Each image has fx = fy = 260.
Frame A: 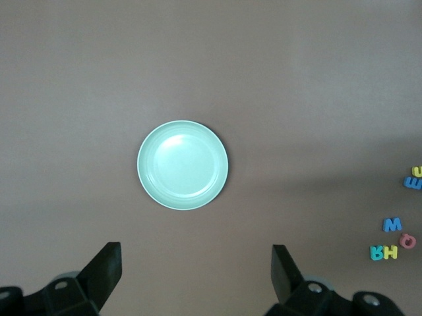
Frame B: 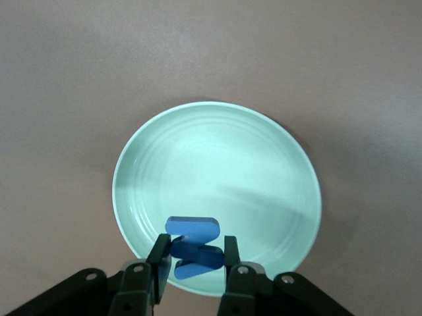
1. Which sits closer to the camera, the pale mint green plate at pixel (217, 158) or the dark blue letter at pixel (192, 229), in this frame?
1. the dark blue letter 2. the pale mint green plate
1
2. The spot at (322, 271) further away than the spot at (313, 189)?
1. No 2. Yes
2
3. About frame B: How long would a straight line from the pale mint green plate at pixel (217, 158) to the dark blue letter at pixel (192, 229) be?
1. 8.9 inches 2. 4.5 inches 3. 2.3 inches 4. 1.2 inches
2
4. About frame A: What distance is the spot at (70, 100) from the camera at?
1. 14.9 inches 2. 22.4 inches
2
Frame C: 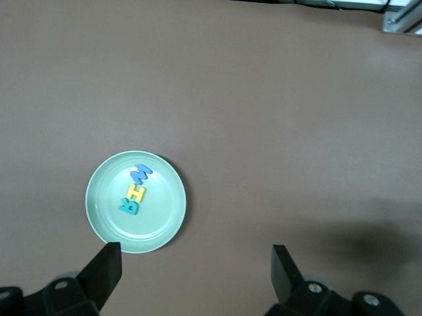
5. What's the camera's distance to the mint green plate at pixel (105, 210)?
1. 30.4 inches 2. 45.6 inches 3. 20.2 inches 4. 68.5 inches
3
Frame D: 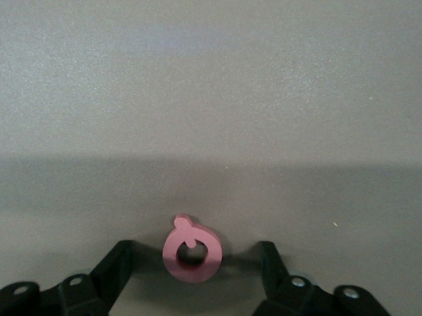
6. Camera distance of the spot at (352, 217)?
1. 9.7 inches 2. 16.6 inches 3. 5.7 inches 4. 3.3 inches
3
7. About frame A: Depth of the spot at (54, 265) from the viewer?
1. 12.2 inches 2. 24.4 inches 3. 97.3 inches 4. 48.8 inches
2
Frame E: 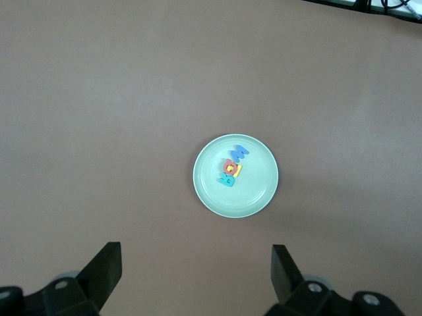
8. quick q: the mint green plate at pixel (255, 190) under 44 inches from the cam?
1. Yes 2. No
1
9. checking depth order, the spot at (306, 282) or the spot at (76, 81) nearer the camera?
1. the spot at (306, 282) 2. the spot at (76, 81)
1
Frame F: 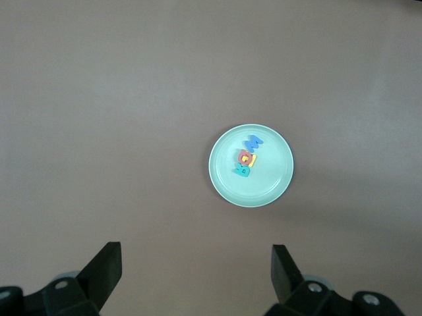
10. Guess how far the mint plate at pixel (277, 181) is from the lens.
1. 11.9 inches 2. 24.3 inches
2
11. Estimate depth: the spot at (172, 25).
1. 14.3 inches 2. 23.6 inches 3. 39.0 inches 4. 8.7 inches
2
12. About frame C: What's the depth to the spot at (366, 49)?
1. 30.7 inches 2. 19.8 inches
2
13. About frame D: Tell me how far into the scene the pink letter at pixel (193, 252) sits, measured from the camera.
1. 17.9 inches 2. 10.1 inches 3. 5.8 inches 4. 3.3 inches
3
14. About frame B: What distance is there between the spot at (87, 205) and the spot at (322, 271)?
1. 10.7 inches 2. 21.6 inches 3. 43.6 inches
1
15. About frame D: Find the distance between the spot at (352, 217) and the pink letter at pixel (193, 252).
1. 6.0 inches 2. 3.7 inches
2
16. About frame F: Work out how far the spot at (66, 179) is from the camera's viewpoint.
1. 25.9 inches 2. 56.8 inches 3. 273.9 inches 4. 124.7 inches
1
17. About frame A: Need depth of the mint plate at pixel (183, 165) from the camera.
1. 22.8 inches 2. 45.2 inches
1
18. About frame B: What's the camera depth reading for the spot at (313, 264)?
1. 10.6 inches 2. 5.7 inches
1
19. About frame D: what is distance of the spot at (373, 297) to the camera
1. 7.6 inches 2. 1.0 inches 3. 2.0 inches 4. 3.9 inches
4
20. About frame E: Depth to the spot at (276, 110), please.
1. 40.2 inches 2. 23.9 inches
2
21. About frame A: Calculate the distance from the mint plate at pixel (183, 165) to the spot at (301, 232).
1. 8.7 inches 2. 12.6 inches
2
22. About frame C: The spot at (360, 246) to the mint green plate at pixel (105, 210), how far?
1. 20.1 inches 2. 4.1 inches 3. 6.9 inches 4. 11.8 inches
1
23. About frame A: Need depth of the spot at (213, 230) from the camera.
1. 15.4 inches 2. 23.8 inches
2
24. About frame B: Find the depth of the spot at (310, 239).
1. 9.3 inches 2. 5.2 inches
1
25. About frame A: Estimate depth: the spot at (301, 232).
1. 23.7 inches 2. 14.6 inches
1
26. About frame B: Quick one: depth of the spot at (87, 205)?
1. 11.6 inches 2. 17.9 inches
1
